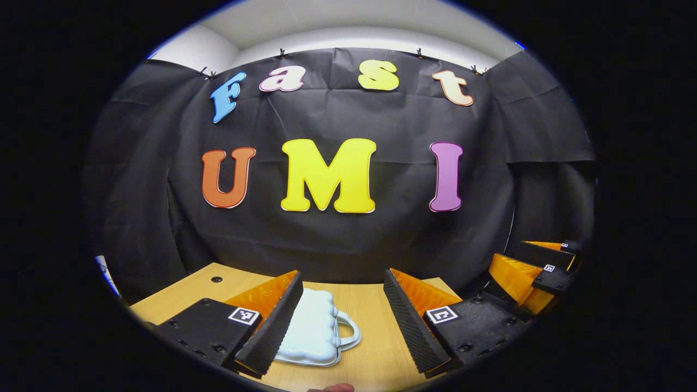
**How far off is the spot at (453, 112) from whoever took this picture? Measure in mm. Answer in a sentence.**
Relative to the camera, the spot at (453, 112) sits at a depth of 565 mm.

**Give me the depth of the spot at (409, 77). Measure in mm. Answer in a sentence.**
The spot at (409, 77) lies at roughly 548 mm from the camera.

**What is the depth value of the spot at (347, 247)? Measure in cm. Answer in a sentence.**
The range from the camera to the spot at (347, 247) is 59.8 cm.

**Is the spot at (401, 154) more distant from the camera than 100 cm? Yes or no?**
no

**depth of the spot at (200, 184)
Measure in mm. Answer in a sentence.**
The spot at (200, 184) has a depth from the camera of 560 mm.

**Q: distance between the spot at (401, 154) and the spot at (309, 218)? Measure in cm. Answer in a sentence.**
From the spot at (401, 154) to the spot at (309, 218) it is 41.1 cm.

